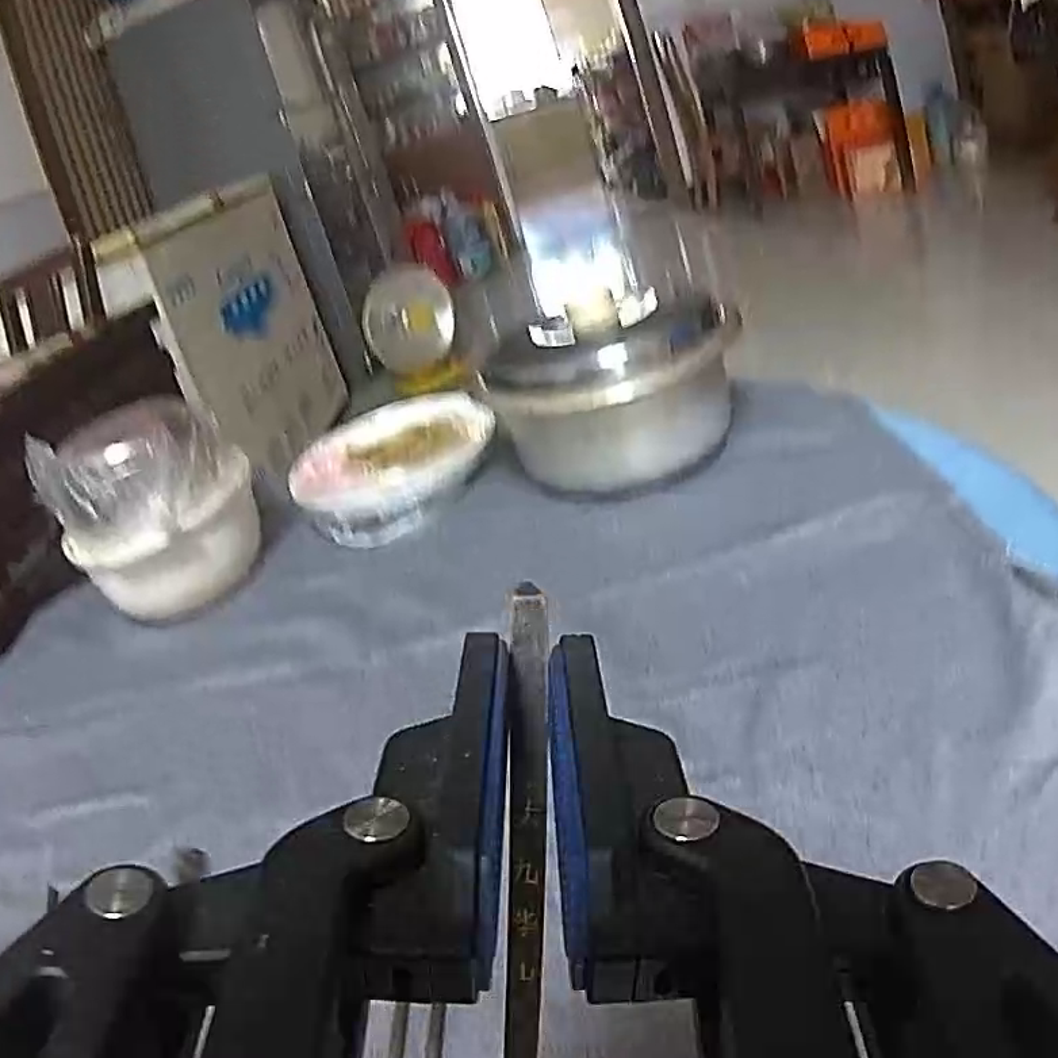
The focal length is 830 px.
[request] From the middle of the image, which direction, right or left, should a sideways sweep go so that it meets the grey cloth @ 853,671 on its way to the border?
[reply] right
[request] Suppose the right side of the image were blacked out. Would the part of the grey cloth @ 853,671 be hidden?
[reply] yes
